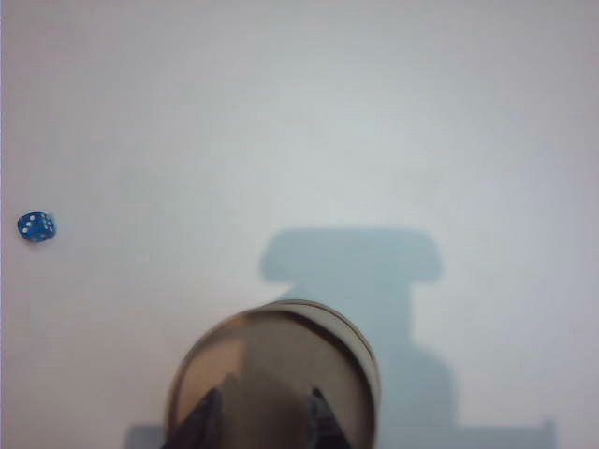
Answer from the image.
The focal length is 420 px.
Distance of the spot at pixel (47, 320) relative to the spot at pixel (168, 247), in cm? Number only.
6.7
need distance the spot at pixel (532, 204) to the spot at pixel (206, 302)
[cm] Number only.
16.9
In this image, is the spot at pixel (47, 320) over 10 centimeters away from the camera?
Yes.
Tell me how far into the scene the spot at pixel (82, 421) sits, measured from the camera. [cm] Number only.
19.6
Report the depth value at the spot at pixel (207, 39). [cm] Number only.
24.7
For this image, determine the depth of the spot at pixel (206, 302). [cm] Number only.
20.8
